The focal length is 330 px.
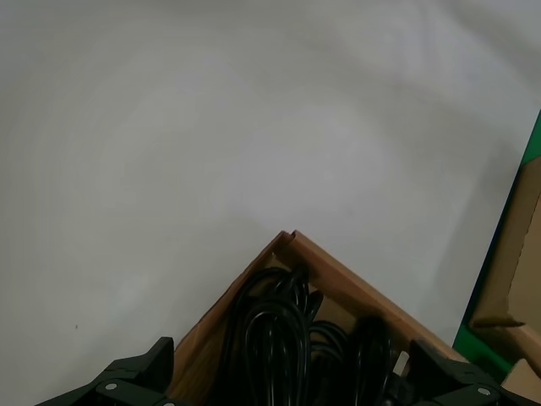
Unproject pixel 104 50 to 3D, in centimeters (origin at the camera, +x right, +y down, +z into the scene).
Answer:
(-17.2, -15.9, 33.6)

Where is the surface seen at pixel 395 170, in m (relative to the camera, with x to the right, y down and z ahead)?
(0.134, -0.038, 0.361)

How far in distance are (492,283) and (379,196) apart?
13.3 cm

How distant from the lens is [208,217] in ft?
0.957

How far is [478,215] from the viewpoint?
0.363 meters

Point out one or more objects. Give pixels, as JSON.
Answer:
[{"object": "cords", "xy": [288, 337]}]

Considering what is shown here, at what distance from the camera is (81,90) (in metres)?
0.312

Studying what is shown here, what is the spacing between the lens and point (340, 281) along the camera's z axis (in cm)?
25.2

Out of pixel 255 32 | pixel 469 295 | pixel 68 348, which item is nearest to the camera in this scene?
pixel 68 348

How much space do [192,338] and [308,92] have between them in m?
0.285

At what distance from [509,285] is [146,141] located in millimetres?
351

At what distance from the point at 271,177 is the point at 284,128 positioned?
61 mm

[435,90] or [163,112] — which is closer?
[163,112]

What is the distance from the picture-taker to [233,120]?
338mm

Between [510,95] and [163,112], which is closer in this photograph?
[163,112]

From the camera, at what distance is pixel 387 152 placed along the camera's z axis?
1.208 feet

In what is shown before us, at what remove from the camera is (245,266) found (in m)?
0.283

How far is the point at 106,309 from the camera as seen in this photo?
0.246m
